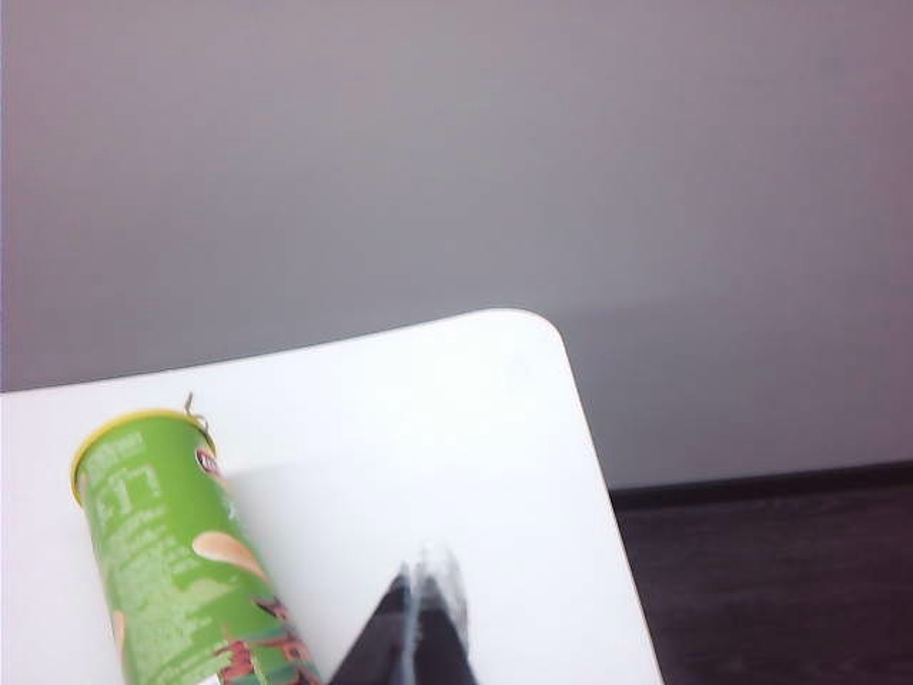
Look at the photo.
### Shifting the gripper to the camera's left: is that moving closer to the yellow lid?
yes

### Which way, left or right, should you tell someone standing in front of the camera and facing it to turn so the yellow lid is straight ahead?
right

